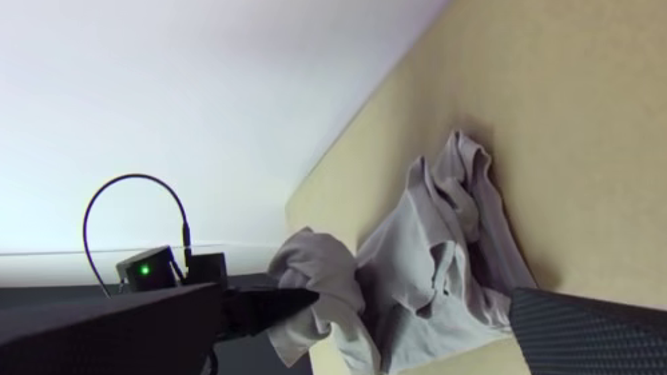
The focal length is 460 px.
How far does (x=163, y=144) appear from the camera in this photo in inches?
27.38

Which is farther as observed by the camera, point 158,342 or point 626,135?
point 626,135

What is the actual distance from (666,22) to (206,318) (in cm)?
30.2

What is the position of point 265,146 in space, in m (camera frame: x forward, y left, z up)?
(0.768, 0.115, 0.069)

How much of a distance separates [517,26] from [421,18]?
0.560ft

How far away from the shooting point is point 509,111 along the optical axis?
1.231 feet

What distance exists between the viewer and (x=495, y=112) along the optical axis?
0.393m

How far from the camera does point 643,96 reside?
248 millimetres

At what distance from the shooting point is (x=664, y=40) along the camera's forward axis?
22.6 cm

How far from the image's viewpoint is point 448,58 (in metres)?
0.454

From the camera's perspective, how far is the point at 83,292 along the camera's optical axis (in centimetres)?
169.6

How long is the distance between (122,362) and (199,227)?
3.592 ft

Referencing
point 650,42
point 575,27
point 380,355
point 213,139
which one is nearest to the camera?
point 650,42

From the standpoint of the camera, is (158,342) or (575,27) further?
(575,27)

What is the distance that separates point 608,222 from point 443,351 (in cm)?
26.4

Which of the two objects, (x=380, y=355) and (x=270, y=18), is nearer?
(x=270, y=18)

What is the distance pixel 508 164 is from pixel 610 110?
0.117 metres

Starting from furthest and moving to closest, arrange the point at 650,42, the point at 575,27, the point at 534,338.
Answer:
the point at 575,27 > the point at 650,42 > the point at 534,338

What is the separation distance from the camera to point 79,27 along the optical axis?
414mm

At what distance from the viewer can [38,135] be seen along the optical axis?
583 millimetres

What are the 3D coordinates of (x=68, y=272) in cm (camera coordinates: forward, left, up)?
(145.9, 97.0, -31.1)

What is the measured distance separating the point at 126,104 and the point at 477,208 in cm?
46.2

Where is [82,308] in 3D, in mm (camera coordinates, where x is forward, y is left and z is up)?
(66, 42, -20)
